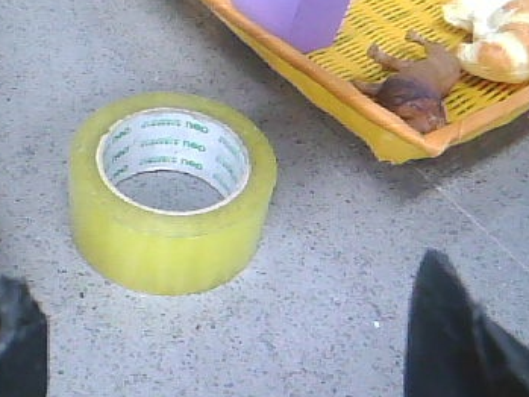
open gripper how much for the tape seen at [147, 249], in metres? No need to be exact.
Around 0.10 metres, I'd say.
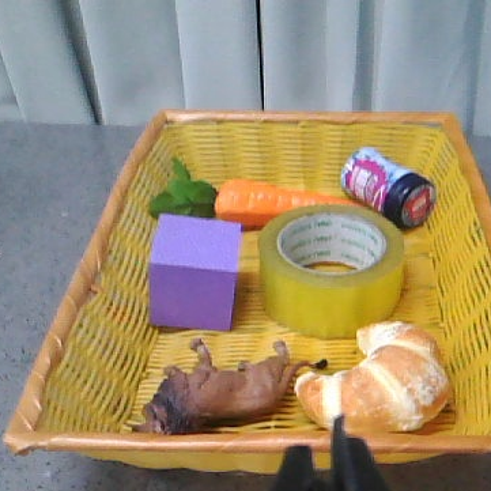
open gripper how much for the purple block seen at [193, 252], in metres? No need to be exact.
Around 0.06 metres, I'd say.
